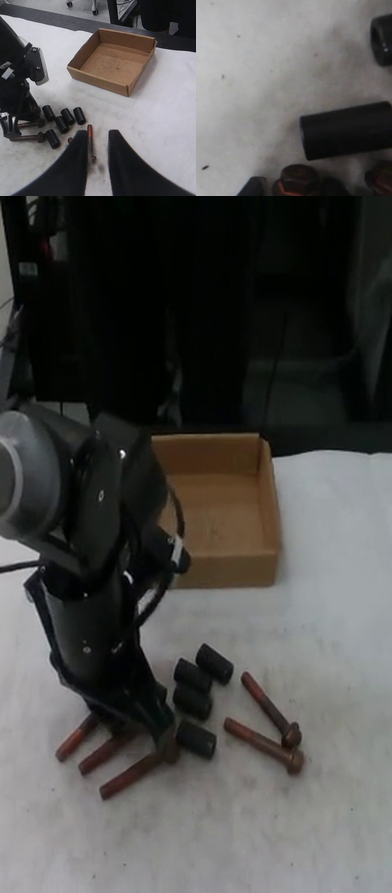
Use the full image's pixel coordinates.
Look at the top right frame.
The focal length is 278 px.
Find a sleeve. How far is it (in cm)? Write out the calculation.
Location: (349, 130)
Endpoints: (345, 107), (353, 153)
Size in the image = sqrt((353 - 345)^2 + (153 - 107)^2) = 47 px
True size ≈ 1.6 cm
Depth = focal length * true size / size in the image = 278 * 1.6 / 47 = 9.5 cm
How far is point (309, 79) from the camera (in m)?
0.107
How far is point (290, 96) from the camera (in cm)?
10.9
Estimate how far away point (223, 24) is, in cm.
10.6
